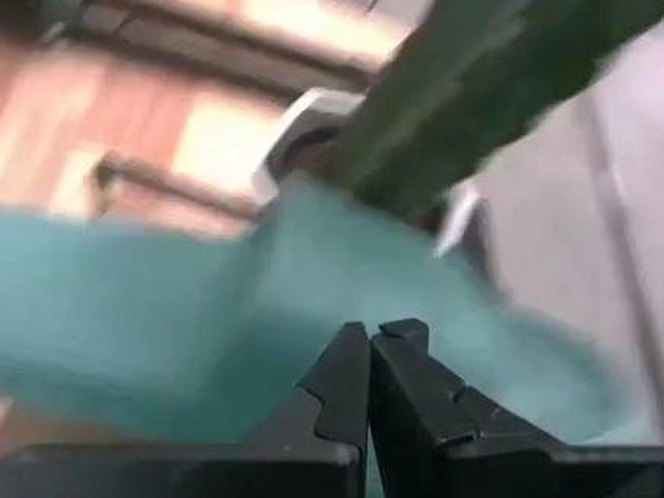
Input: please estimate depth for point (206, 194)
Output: around 43 cm
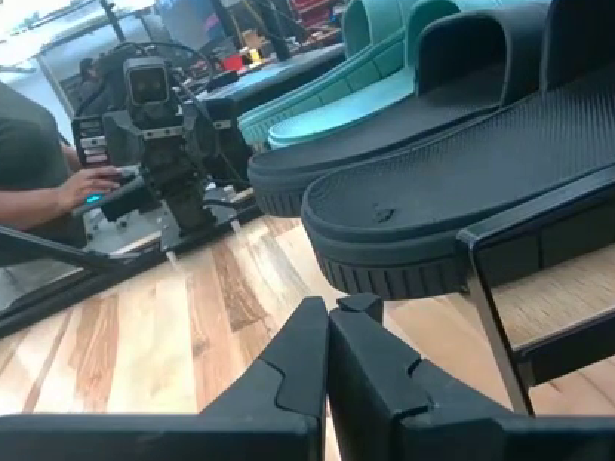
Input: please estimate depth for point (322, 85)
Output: around 39 cm
